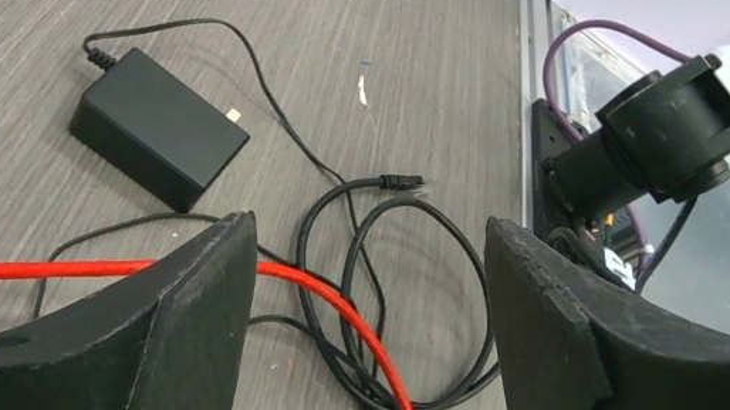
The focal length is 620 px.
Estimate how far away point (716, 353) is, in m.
0.061
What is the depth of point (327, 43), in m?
0.446
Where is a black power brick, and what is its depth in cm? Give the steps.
Pixel: (146, 124)
Edge pixels: (94, 83), (217, 175)
Span in the image = sqrt((217 - 94)**2 + (175 - 83)**2) = 154 px
Real span ~ 7.0 cm
Distance from the camera = focal length * real span / span in the image = 620 * 7.0 / 154 = 28.2 cm
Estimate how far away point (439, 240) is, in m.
0.404
